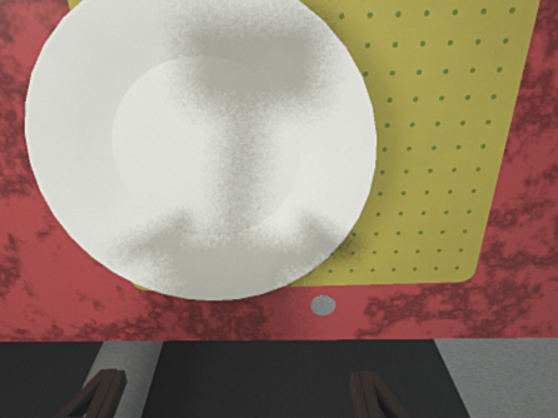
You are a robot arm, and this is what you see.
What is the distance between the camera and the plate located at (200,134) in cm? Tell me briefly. Around 31.3 centimeters.
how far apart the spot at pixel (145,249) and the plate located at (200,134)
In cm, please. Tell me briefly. approx 10.7 centimeters
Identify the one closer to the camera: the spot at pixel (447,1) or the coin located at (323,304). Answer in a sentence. The spot at pixel (447,1) is closer to the camera.
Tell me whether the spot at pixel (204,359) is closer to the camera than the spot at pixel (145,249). no
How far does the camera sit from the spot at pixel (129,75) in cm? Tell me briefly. Somewhere near 29.2 centimeters.
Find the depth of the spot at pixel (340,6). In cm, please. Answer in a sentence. That's 28.2 centimeters.
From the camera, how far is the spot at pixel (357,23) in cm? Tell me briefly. Depth: 28.6 centimeters.
